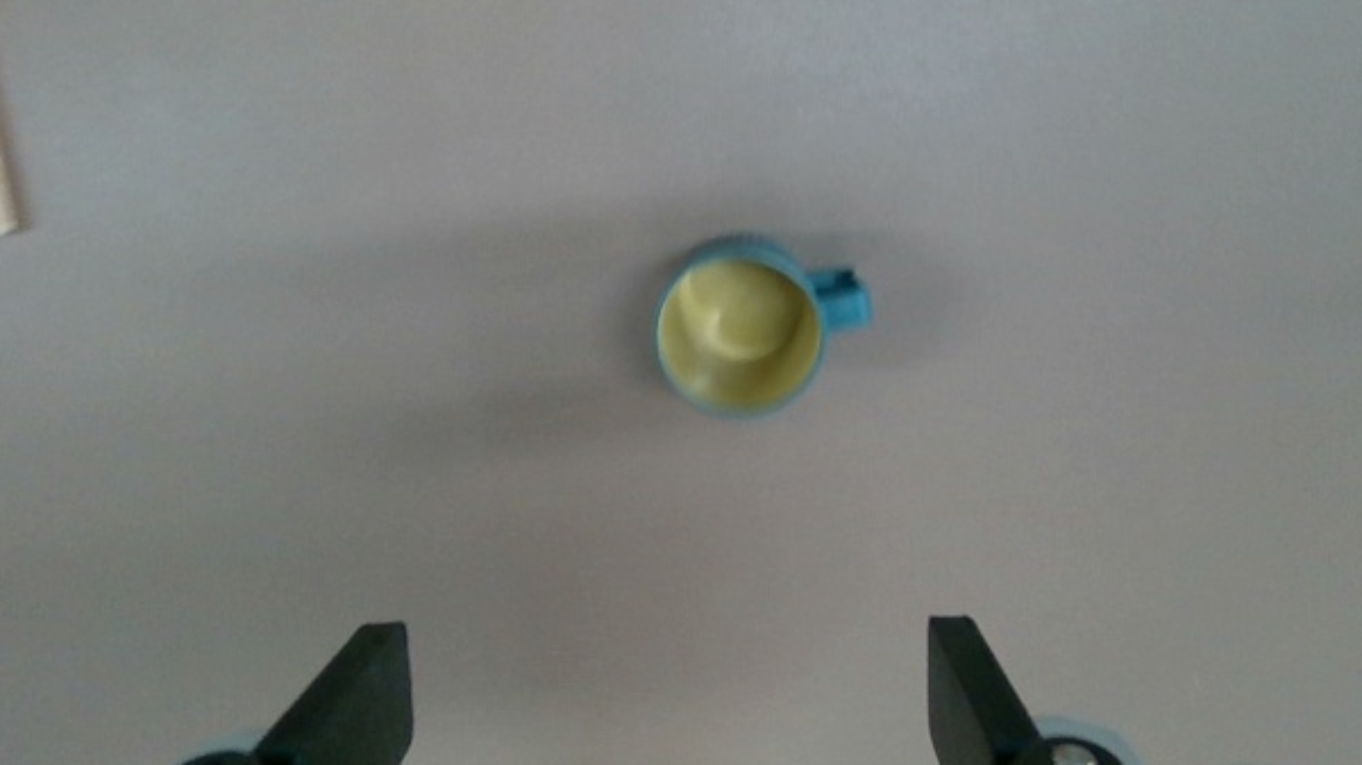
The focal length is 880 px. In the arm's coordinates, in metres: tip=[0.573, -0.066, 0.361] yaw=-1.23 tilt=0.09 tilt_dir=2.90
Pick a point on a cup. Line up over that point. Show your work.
Cup: pixel (745, 316)
Going straight down, the gripper lands at: (733, 302)
Offset right in the picture ≈ 0.008 m
Offset up in the picture ≈ -0.008 m
Picture right, in the arm's axes = (cos(yaw), sin(yaw)) = (cos(-1.23), sin(-1.23)) = (0.334, -0.942)
Picture up, in the arm's axes = (-sin(yaw), cos(yaw)) = (0.942, 0.334)
Move = offset right * picture right + offset up * picture up = 0.008 * (0.334, -0.942) + (-0.008) * (0.942, 0.334) = (-0.005, -0.010) m
Target = tip + move = (0.573, -0.066) + (-0.005, -0.010) = (0.568, -0.076) m
Length of the move = sqrt((-0.005)^2 + (-0.010)^2) = 0.011 m
Lined up already (within 0.02 m)? 0.011 < 0.02, so yes
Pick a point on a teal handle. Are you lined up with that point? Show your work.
Teal handle: pixel (845, 300)
Going straight down, the gripper lands at: (733, 302)
Offset right in the picture ≈ 0.061 m
Offset up in the picture ≈ 0.006 m
Picture right, in the arm's axes = (cos(yaw), sin(yaw)) = (cos(-1.23), sin(-1.23)) = (0.334, -0.942)
Picture up, in the arm's axes = (-sin(yaw), cos(yaw)) = (0.942, 0.334)
Move = offset right * picture right + offset up * picture up = 0.061 * (0.334, -0.942) + 0.006 * (0.942, 0.334) = (0.026, -0.055) m
Target = tip + move = (0.573, -0.066) + (0.026, -0.055) = (0.599, -0.121) m
Length of the move = sqrt(0.026^2 + (-0.055)^2) = 0.061 m
Lined up (within 0.02 m)? 0.061 >= 0.02, so no
